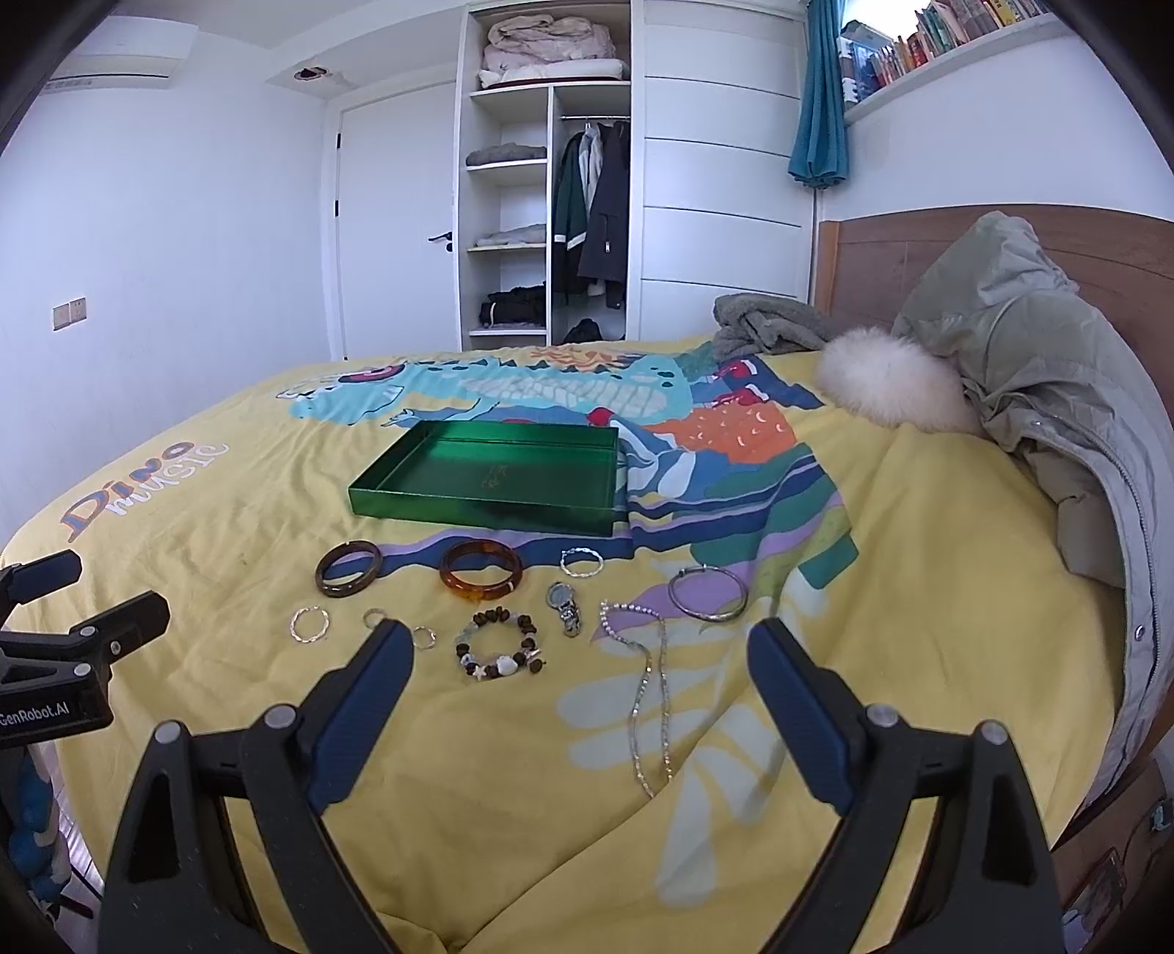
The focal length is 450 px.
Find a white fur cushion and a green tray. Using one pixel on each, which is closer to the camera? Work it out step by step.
White fur cushion: at (886, 379), depth ≈ 45.9 cm
Green tray: at (548, 478), depth ≈ 56.0 cm
Depths: 45.9 < 56.0
Answer: white fur cushion
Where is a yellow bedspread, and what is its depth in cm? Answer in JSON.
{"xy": [495, 823], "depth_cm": 20.1}
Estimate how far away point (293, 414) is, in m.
0.807
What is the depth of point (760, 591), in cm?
35.2
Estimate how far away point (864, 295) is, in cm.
100.5
